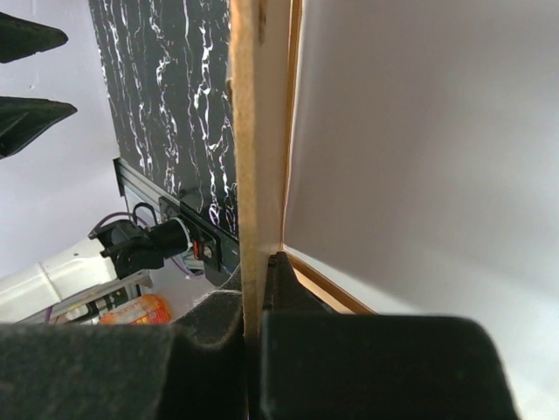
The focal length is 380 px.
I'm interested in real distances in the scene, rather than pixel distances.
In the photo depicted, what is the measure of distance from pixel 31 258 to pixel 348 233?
74.7 cm

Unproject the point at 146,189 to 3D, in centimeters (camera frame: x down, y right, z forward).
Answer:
(-4.2, -27.4, 78.3)

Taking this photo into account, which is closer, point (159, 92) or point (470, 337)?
point (470, 337)

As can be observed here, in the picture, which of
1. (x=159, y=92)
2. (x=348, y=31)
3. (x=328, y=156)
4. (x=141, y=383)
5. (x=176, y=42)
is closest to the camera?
(x=141, y=383)

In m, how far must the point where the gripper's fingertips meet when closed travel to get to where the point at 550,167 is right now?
0.19

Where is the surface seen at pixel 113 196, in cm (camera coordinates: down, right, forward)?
(-3.1, -38.6, 88.2)

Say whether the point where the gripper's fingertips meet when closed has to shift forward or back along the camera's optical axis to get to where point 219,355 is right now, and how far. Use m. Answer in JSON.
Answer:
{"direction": "back", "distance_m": 0.105}

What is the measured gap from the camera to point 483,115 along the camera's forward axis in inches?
9.74

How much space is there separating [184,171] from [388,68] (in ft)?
1.34

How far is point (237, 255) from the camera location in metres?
0.57

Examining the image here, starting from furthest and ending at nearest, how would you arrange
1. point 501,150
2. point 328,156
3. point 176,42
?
point 176,42 → point 328,156 → point 501,150

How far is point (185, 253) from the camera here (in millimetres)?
699

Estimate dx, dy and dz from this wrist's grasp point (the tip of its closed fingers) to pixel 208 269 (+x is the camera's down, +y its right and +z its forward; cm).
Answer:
(8.5, -12.0, 52.2)

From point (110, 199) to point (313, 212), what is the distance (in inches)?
25.09

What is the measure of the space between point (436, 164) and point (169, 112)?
436mm

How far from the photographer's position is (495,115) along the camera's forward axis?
242 millimetres

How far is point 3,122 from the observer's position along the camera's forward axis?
0.33m

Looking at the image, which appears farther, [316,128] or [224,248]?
[224,248]

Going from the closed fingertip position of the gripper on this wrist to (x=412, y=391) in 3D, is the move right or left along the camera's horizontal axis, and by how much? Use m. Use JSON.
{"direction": "right", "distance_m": 0.016}

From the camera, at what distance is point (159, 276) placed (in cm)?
91.2

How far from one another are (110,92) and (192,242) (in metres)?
0.35

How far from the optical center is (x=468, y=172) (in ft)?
0.88

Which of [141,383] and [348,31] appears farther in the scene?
[348,31]

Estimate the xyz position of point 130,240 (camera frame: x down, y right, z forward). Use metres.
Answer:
(0.047, -0.230, 0.586)

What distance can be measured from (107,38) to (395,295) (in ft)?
2.14

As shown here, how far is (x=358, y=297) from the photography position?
39.1 centimetres

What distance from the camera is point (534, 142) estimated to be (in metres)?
0.23
